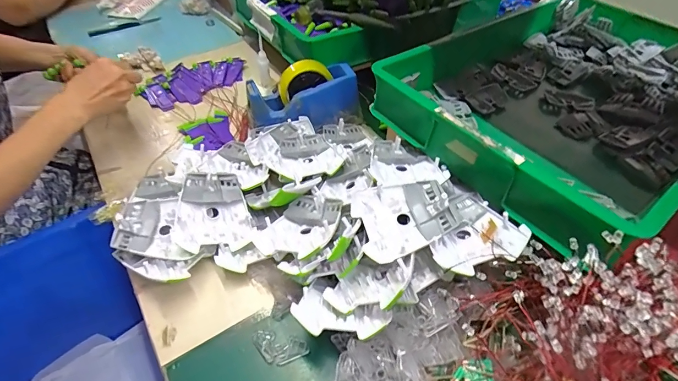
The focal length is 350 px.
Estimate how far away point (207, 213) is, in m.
0.46
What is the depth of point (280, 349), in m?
0.39
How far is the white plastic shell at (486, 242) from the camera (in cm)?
37.8
